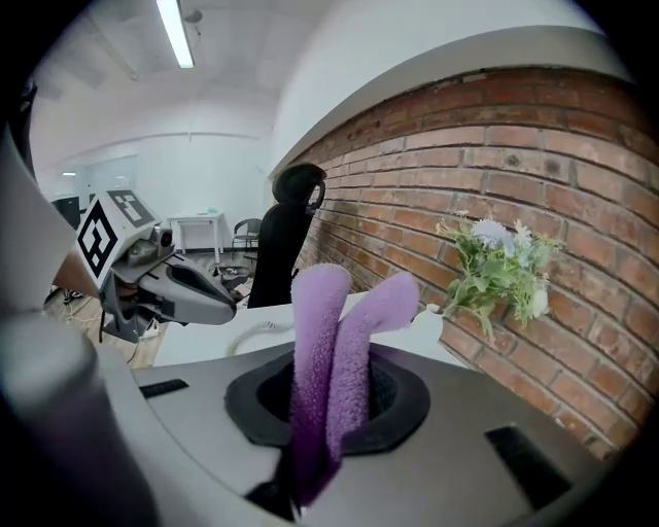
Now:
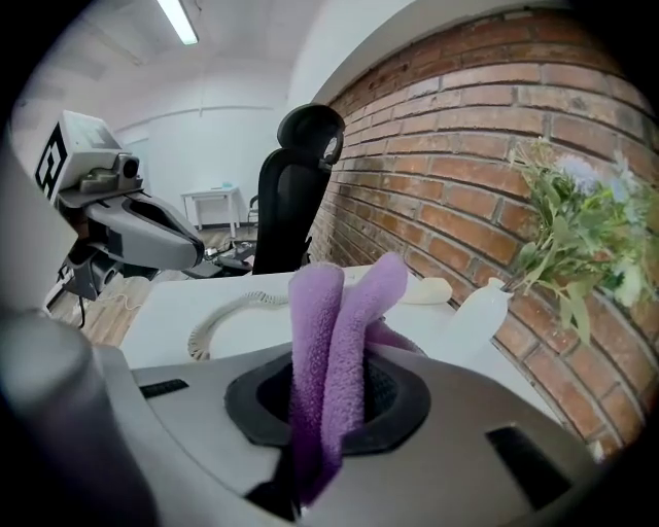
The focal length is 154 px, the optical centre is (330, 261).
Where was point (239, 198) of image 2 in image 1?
[224, 223]
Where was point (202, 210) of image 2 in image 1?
[186, 234]
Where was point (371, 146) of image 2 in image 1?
[348, 192]
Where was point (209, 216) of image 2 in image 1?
[193, 241]
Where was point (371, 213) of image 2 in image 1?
[348, 249]
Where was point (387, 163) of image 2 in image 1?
[361, 209]
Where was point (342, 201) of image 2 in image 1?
[324, 236]
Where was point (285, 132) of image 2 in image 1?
[279, 185]
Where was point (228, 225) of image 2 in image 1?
[212, 250]
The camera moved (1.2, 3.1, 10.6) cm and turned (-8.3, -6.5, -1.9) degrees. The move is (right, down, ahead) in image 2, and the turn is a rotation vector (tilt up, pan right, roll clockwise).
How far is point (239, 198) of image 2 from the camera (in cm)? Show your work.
Match in image 1: (224, 223)
Lens distortion: too large to triangulate
Depth ≈ 242.6 cm
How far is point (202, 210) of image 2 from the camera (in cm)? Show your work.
Match in image 1: (186, 234)
Lens distortion: too large to triangulate
Depth ≈ 228.6 cm
